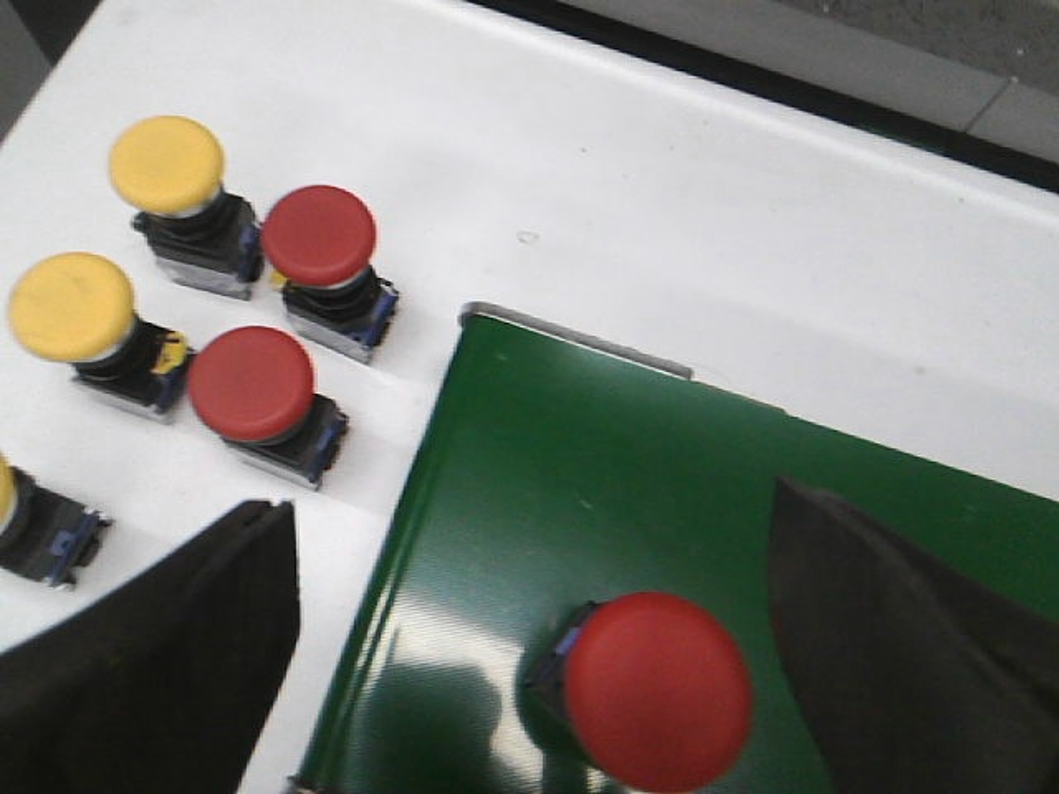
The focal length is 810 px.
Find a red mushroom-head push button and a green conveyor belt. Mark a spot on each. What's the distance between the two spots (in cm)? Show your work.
Red mushroom-head push button: pixel (657, 690), depth: about 15.9 cm
Green conveyor belt: pixel (661, 498), depth: about 25.6 cm
Offset in the image plane: about 2.6 cm
Depth offset = 25.6 - 15.9 = 9.7 cm
Total distance = sqrt(offset in the image plane^2 + depth offset^2) = sqrt(2.6^2 + 9.7^2) = 10.0 cm
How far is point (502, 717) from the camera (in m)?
0.23
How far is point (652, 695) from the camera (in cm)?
15.9
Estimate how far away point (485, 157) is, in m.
0.38
